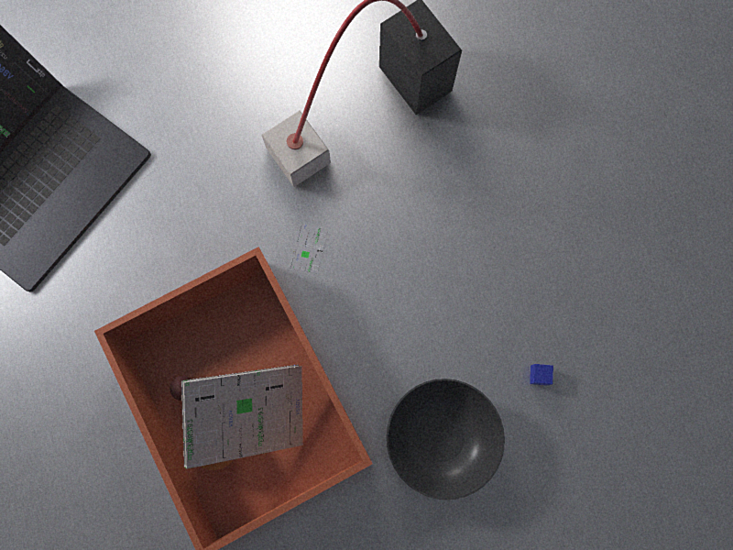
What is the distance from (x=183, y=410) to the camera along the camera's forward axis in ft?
3.908

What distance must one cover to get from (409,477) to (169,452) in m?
0.401

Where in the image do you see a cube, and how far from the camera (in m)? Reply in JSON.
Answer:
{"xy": [541, 374], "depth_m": 1.307}

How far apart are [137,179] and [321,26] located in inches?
18.22

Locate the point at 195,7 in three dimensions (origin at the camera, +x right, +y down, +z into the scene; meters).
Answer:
(-0.337, -0.526, 1.493)

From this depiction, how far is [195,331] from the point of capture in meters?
1.353

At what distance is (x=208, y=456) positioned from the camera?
1208 mm

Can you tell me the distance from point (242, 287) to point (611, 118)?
765 millimetres

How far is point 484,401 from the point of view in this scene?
1276mm

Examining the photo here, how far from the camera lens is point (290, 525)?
4.215 ft

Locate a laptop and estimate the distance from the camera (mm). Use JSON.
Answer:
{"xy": [52, 166], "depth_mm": 1409}

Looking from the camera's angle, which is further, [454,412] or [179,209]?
[179,209]

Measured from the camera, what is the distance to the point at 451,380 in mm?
1267

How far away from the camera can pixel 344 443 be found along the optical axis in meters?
1.311

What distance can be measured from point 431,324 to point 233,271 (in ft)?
1.187

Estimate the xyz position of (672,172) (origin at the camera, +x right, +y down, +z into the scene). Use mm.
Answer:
(572, -191, 1419)

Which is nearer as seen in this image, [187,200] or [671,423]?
[671,423]

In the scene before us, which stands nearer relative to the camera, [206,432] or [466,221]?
[206,432]

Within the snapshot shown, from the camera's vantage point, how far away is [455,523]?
1.285 m
